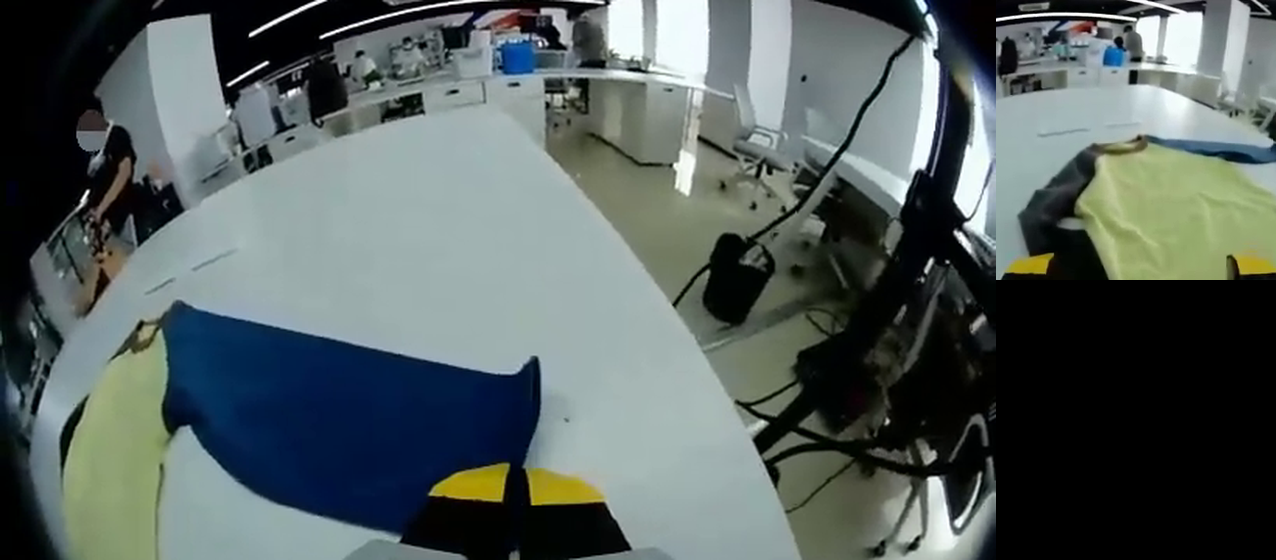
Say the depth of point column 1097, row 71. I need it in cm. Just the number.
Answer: 241.8
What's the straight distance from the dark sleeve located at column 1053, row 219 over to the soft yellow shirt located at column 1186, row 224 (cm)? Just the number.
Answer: 18.0
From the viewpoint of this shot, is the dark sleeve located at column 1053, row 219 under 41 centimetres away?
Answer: yes
